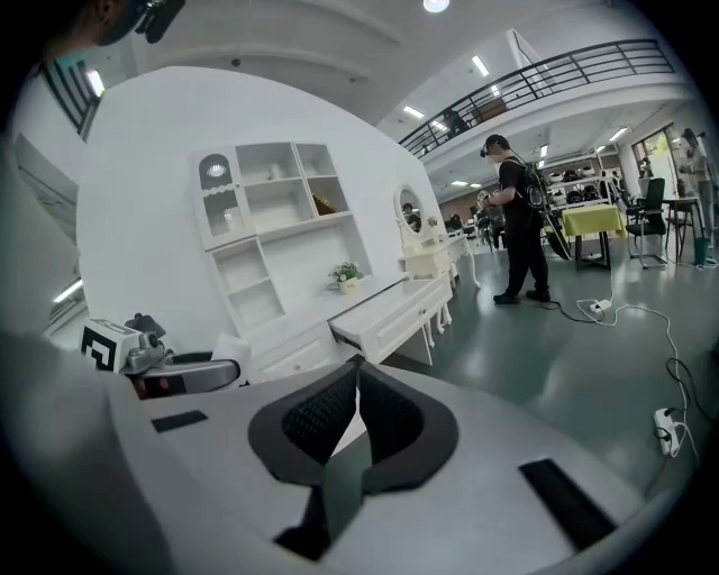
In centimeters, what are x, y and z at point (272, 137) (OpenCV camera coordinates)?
(-73.5, -121.8, 104.3)

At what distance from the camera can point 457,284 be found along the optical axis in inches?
97.52

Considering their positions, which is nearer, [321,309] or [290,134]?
[321,309]

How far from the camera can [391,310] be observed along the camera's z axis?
0.60m

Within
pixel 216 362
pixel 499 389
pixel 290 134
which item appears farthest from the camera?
pixel 290 134

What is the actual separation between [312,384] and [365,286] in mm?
970

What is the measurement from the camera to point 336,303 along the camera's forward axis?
88.5cm

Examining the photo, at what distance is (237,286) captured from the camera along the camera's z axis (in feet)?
3.20

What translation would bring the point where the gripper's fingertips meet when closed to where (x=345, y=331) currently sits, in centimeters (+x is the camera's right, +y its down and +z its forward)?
(-5.3, 12.3, 51.5)

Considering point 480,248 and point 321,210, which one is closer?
point 321,210

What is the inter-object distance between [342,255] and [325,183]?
1.963ft

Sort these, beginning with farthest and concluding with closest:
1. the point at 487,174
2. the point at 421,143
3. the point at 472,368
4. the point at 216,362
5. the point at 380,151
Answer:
the point at 487,174
the point at 421,143
the point at 380,151
the point at 472,368
the point at 216,362

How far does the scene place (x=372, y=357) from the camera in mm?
533

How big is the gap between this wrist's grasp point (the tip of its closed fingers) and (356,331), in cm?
46.4

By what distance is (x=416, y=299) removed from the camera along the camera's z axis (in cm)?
67.4

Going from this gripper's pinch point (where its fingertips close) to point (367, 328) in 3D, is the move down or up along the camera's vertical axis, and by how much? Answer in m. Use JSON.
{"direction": "down", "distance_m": 0.086}

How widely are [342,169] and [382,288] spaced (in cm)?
127.6

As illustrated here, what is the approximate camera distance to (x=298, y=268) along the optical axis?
1216mm

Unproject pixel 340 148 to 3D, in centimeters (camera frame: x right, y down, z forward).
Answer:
(-20.5, -136.4, 142.8)

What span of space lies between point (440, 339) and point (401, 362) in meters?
0.42

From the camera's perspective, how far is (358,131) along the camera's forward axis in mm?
1576

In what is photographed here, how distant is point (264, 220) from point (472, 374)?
1.78 meters

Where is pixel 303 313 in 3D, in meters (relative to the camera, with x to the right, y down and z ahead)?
(-0.314, 0.159, 0.893)

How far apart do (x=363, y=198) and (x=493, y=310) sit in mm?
1763

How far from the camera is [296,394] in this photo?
0.06 meters

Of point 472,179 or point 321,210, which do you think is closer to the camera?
point 321,210

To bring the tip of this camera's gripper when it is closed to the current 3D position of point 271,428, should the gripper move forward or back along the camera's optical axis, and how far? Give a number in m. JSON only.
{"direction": "back", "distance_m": 0.066}
